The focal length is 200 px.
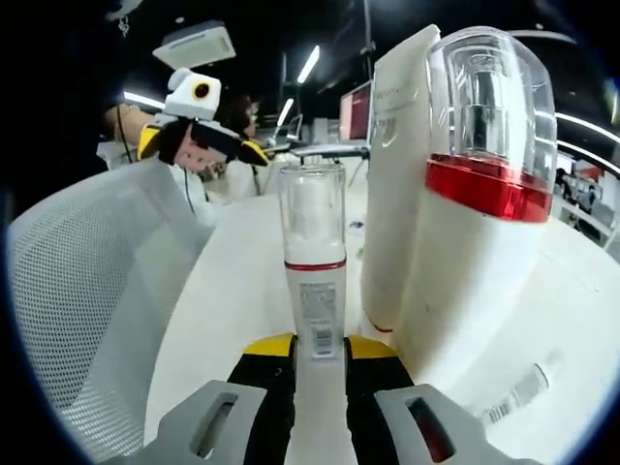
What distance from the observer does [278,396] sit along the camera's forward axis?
0.055 meters

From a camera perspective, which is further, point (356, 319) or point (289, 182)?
point (356, 319)

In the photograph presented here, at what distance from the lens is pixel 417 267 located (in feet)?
0.229

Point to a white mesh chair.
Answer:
(87, 310)

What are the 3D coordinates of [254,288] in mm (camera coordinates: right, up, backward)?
(-71, -50, -202)

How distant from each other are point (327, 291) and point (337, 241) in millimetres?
22

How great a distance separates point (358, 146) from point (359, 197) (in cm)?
21.8

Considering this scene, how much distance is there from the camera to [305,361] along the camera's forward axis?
0.125m

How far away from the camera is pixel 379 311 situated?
0.337ft

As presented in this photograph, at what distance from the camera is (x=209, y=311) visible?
167 millimetres

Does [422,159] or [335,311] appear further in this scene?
[335,311]

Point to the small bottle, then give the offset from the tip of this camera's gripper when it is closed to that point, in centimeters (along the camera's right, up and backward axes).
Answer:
(313,276), offset (-1.5, 4.1, 4.4)

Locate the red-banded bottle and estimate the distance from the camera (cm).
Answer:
(480,223), 3.9 cm

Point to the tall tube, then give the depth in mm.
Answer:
(402, 165), 73 mm

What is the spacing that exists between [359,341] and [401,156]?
92 mm

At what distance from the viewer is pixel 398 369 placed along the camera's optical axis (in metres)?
0.071

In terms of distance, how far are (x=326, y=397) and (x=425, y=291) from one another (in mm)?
94

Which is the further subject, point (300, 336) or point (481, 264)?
point (300, 336)

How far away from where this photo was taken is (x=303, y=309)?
0.091m

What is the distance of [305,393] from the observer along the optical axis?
102 mm

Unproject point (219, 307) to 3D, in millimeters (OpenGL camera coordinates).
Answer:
(-100, -65, -173)
